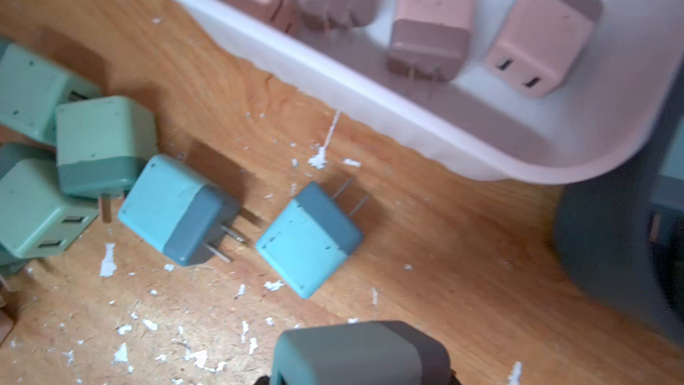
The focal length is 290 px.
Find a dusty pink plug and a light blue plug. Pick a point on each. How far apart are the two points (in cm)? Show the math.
Dusty pink plug: pixel (431, 36), depth ≈ 14.8 cm
Light blue plug: pixel (311, 238), depth ≈ 14.9 cm
Offset across the image ≈ 11.4 cm
Depth offset = 14.9 − 14.8 = 0.1 cm
Distance = √(offset across the image² + depth offset²) = √(11.4² + 0.1²) = 11.4 cm
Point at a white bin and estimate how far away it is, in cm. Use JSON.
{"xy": [494, 116], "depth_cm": 17.6}
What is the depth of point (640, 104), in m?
0.12
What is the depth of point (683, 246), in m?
0.16
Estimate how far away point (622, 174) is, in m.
0.12
